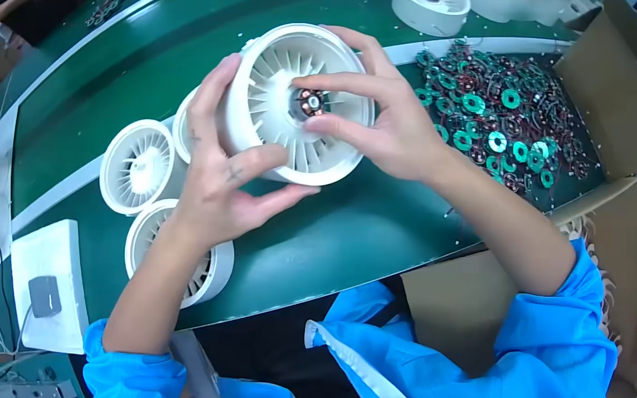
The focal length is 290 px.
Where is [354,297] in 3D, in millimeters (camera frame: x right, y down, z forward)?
(65, 171, 488)

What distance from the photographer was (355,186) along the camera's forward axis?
389 mm

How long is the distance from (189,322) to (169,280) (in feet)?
0.54

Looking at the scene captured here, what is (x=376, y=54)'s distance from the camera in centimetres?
23.1

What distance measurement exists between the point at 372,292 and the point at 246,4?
23.82 inches

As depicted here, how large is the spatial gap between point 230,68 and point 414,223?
0.30 metres

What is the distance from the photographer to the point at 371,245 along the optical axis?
0.38 meters

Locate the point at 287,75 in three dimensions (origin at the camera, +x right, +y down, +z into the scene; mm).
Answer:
(-25, -111, 242)

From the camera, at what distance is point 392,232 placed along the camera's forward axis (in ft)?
1.27

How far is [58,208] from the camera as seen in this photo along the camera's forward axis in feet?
1.33

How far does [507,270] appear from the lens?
0.28m

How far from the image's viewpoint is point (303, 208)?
391mm

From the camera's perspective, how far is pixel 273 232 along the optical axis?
1.275 feet

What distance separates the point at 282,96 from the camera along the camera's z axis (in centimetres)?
23.7

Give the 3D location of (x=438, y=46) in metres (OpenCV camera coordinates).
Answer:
(0.208, -0.262, 0.415)
